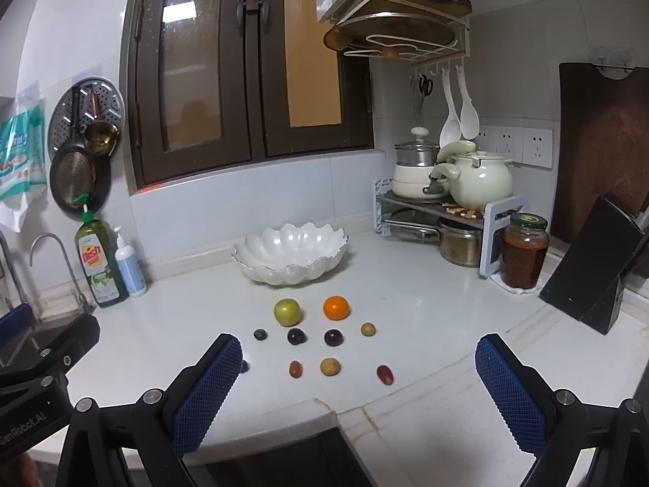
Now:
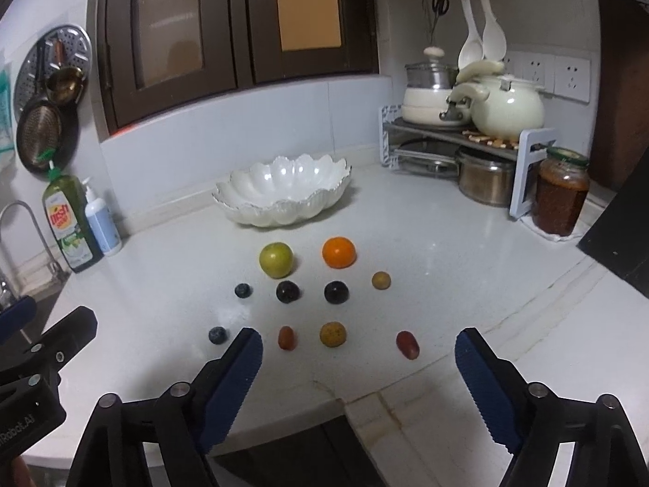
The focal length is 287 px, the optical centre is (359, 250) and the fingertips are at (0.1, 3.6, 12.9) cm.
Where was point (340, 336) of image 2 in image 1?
[335, 367]
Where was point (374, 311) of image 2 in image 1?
[362, 351]
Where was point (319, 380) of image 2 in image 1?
[319, 398]
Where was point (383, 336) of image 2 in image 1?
[368, 368]
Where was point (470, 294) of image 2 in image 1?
[440, 338]
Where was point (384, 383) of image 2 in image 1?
[367, 400]
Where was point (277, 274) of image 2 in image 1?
[288, 323]
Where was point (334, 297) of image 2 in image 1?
[332, 341]
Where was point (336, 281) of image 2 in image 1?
[333, 329]
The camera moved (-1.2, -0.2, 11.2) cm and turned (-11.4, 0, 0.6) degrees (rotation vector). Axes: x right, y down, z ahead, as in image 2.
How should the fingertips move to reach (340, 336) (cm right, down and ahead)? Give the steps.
In image 1: (335, 367)
Lens distortion: too large to triangulate
Depth by eye ≈ 27.9 cm
Right of the camera ≈ -1.9 cm
Down from the camera ≈ 8.6 cm
Offset = (right, down, depth) - fingertips = (-1.9, 8.6, 27.9) - (0.1, 3.6, 12.9) = (-2.0, 5.0, 15.0) cm
Between the fingers? no
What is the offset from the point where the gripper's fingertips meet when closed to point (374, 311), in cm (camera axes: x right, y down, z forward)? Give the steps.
In image 1: (362, 351)
Lens distortion: too large to triangulate
Depth by eye ≈ 32.4 cm
Right of the camera ≈ 1.8 cm
Down from the camera ≈ 7.1 cm
Offset = (right, down, depth) - fingertips = (1.8, 7.1, 32.4) - (0.1, 3.6, 12.9) = (1.7, 3.5, 19.5) cm
Between the fingers? no
